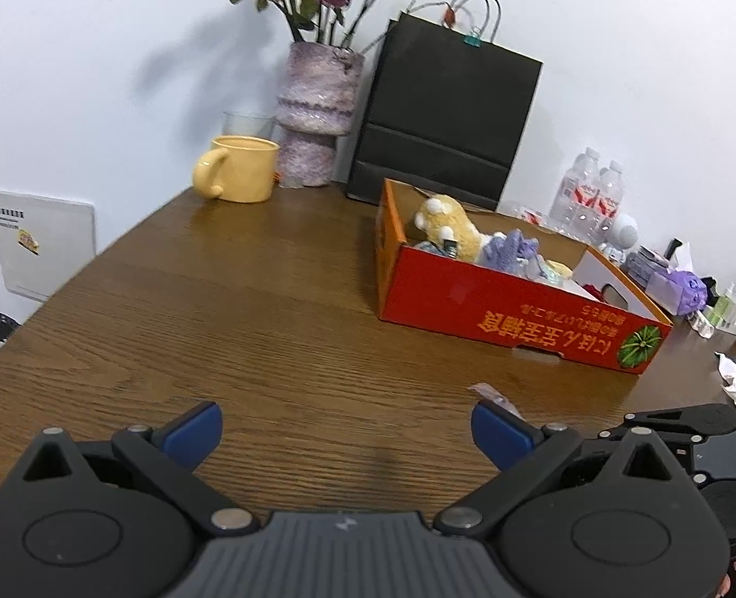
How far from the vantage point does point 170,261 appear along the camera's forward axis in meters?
0.326

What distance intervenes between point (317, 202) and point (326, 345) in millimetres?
340

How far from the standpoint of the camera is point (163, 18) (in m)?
0.547

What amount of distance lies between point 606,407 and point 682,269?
569mm

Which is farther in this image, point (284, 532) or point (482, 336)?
point (482, 336)

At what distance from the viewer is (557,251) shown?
0.532 metres

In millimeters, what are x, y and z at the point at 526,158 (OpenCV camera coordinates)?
(320, -282, 707)

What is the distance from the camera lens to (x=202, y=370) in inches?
8.97

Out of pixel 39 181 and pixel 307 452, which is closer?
pixel 307 452

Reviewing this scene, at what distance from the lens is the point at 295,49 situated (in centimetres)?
51.4

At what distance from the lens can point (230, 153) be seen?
0.455 m

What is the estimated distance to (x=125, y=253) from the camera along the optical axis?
32.1 cm

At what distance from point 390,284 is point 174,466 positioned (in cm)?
25.2

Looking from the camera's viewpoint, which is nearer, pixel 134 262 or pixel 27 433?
pixel 27 433

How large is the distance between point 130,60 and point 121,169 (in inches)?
9.49

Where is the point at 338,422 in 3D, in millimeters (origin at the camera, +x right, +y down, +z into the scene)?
(-17, 73, 223)

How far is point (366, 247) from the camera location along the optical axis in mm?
460

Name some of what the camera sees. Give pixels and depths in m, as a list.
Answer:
- worktop (266, 324): 0.286 m
